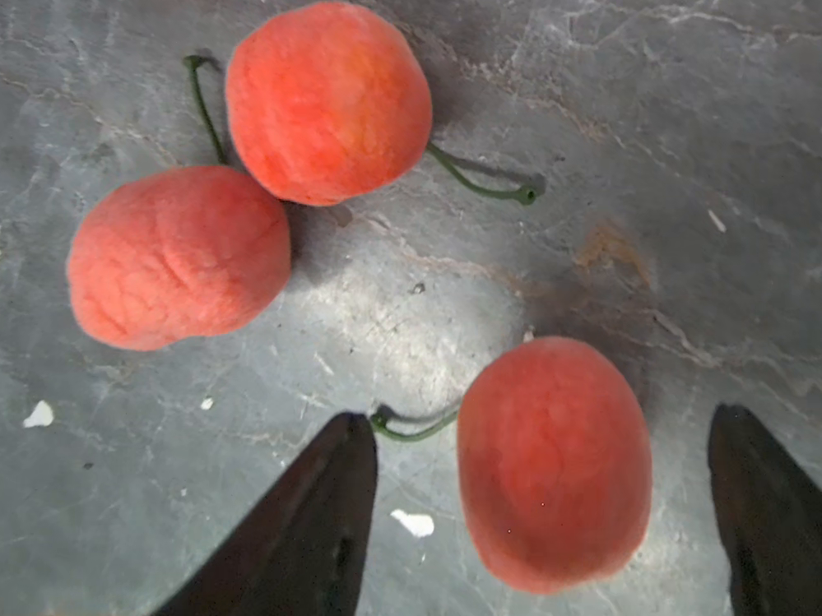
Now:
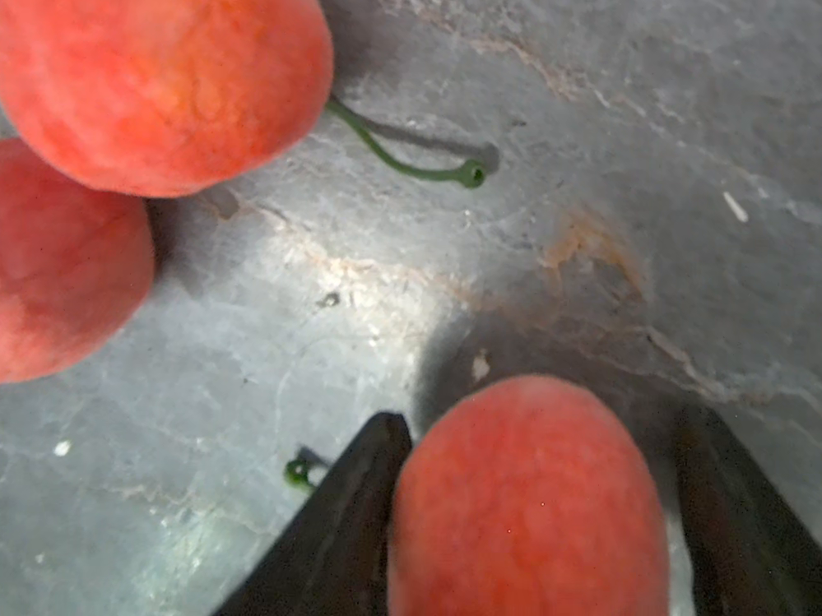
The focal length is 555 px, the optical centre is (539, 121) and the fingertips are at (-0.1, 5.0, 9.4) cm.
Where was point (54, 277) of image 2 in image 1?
[244, 260]
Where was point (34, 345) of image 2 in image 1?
[230, 306]
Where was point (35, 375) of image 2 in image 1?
[221, 331]
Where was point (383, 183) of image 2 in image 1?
[460, 202]
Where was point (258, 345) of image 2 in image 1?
[362, 322]
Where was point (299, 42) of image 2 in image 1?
[418, 103]
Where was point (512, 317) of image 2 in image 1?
[553, 302]
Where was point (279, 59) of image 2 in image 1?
[408, 114]
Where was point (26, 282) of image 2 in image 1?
[230, 261]
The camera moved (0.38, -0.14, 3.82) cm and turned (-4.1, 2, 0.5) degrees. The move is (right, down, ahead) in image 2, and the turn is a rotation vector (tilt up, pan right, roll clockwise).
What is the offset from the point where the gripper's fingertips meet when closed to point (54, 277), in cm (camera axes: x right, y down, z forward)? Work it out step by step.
Match in image 1: (244, 260)
Lens distortion: small
Corrected for the turn = (244, 260) rotated by (4.1, -2, -0.5) degrees = (225, 223)
Shift in x = 225 - 54 = 171 px
Pixels from centre = 225 - 539 = -314 px
Depth = (focal length × move right - pixels from centre × move ahead) / shift = (555 × 0.38 - (-314) × 3.82) / 171 = (210.9 - (-1199.48)) / 171 = 1410.38 / 171 = 8.2 cm
Right of the camera = (x - centre x) × depth / focal length = (54 - 539) × 8.2 / 555 = -7.2 cm
Down from the camera = (y - centre y) × depth / focal length = (277 - 121) × 8.2 / 555 = 2.3 cm
Offset = (right, down, depth) - fingertips = (-7.2, 2.3, 8.2) - (-0.1, 5.0, 9.4) = (-7.1, -2.7, -1.2) cm
Between the fingers? no
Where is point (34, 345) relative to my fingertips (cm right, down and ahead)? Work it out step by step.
Match in image 1: (230, 306)
Lens distortion: small
Corrected for the turn = (230, 306) rotated by (4.1, -2, -0.5) degrees = (213, 269)
Shift in x = 213 - 34 = 179 px
Pixels from centre = 213 - 539 = -326 px
Depth = (focal length × move right - pixels from centre × move ahead) / shift = (555 × 0.38 - (-326) × 3.82) / 179 = (210.9 - (-1245.32)) / 179 = 1456.22 / 179 = 8.1 cm
Right of the camera ≈ -7.3 cm
Down from the camera ≈ 3.1 cm
Offset = (right, down, depth) - fingertips = (-7.3, 3.1, 8.1) - (-0.1, 5.0, 9.4) = (-7.2, -1.9, -1.3) cm
Between the fingers? no
